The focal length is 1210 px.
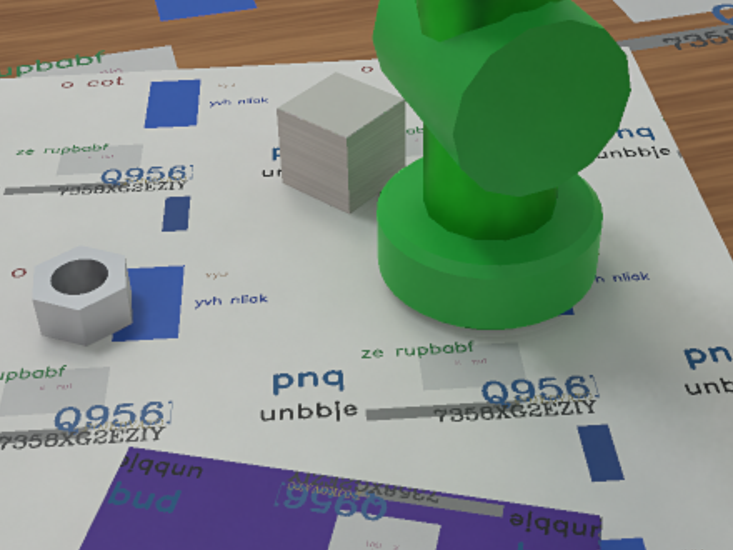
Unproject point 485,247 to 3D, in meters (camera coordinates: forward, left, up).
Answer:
(0.498, -0.049, 0.011)

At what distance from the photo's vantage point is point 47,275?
51.4 cm

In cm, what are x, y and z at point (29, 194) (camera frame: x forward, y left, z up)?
(59.7, 16.7, 4.0)

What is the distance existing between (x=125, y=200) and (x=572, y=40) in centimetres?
25.1

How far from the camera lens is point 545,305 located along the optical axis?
0.503 m

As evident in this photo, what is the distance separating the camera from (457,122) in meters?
0.440

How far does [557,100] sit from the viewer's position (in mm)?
451

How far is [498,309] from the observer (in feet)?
1.635

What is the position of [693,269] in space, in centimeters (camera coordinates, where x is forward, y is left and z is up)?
(54.0, -14.6, 0.3)

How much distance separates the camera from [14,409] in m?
0.481

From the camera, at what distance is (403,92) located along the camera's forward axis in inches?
19.25

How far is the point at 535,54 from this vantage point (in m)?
0.435

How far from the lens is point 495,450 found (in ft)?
1.503

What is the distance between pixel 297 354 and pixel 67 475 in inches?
4.15
